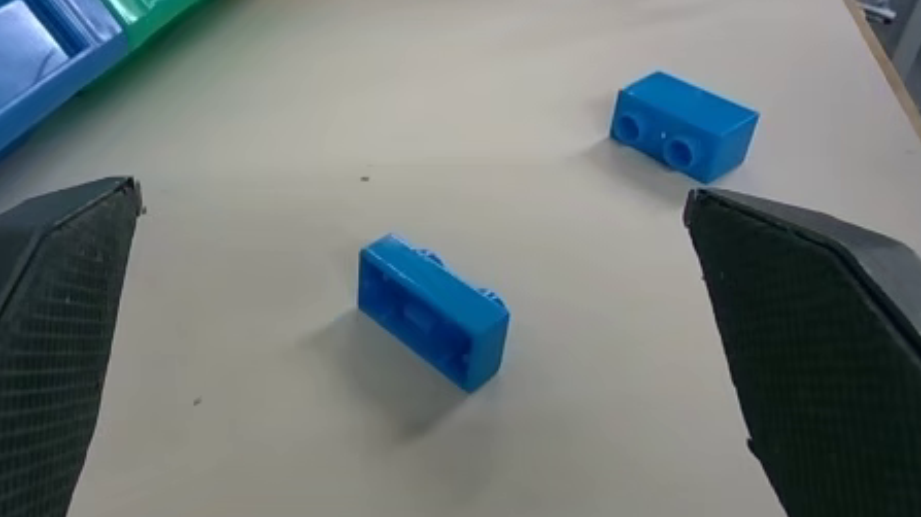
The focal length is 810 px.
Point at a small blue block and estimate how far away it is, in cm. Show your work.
Pixel: (695, 130)
Edge pixels: (616, 99), (747, 154)
Size in pixels = sqrt((747 - 616)**2 + (154 - 99)**2) = 142 px
Real size ~ 3.8 cm
Depth = focal length * real size / size in pixels = 810 * 3.8 / 142 = 21.7 cm
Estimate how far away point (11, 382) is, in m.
0.07
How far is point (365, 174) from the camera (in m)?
0.21
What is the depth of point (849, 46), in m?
0.28
